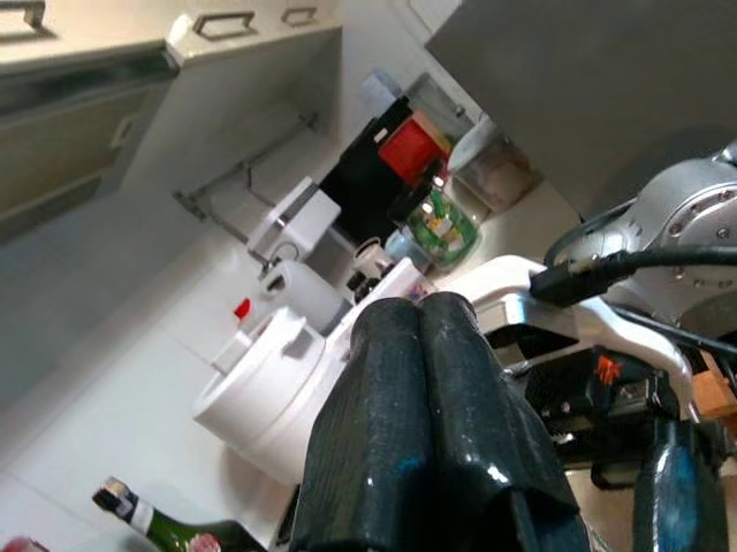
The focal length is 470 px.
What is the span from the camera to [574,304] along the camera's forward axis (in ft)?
0.524

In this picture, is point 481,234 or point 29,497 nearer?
point 29,497

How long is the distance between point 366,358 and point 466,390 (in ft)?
0.052

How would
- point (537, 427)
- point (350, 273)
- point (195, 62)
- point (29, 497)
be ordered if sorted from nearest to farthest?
point (537, 427)
point (29, 497)
point (195, 62)
point (350, 273)

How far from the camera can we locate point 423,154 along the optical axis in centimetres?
107.4

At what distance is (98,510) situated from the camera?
0.555m

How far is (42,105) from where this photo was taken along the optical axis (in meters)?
0.492

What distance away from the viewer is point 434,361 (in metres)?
0.070

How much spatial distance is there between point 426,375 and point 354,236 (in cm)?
111.4

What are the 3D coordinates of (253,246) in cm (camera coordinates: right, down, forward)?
(-23.7, -5.9, 94.2)

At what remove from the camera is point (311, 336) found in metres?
0.611

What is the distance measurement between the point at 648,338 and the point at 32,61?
1.954 ft

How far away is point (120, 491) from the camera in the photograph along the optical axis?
0.514 m

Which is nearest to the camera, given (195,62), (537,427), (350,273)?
(537,427)

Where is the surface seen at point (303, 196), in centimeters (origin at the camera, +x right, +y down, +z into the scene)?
(-14.9, -17.4, 102.1)

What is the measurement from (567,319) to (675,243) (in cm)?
7.4

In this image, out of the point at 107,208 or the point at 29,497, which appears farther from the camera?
the point at 107,208

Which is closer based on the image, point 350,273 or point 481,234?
point 481,234

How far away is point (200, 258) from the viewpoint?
877 millimetres

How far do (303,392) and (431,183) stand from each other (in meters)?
0.490

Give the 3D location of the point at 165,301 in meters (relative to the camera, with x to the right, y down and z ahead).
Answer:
(-0.358, 0.045, 0.810)

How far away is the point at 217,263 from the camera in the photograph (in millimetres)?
889
